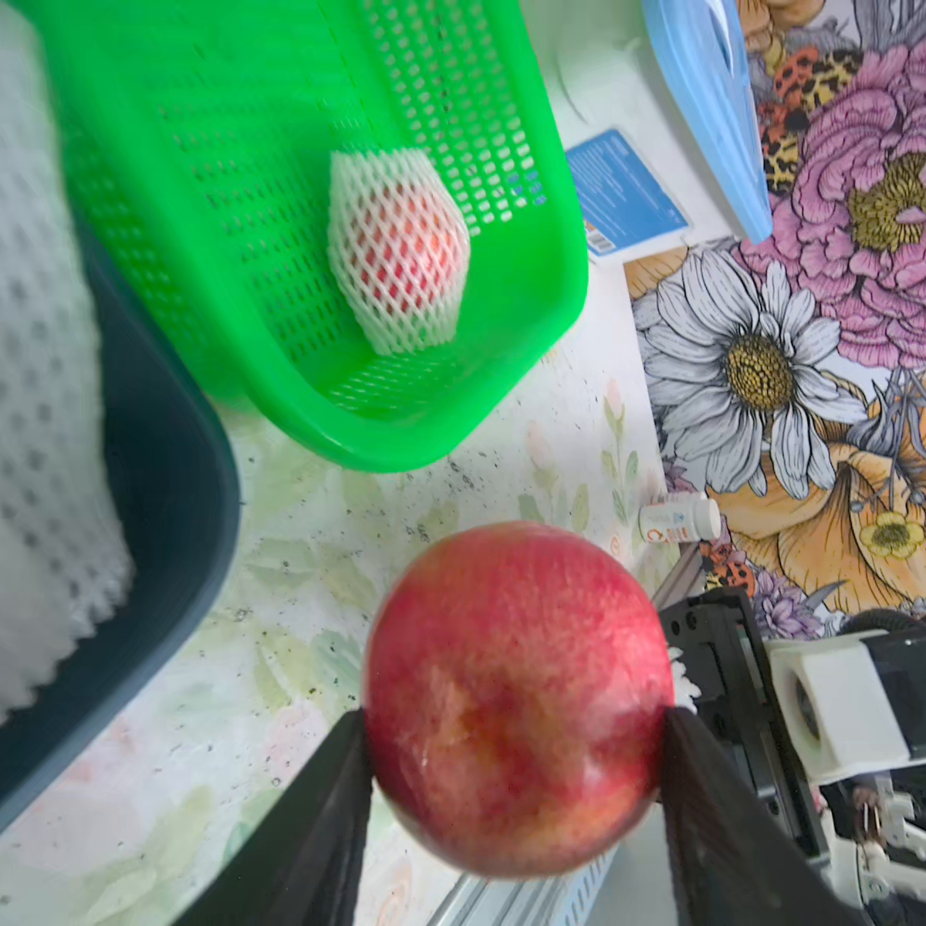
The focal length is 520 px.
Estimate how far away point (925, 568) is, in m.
0.646
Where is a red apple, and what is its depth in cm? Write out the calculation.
Pixel: (519, 667)
Opposite edges: (366, 716), (671, 684)
Span in pixels = sqrt((671 - 366)^2 + (716 - 684)^2) = 307 px
Physical span ≈ 5.2 cm
Depth = focal length * physical span / span in pixels = 520 * 5.2 / 307 = 8.8 cm
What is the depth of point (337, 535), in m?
0.269
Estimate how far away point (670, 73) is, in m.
0.300
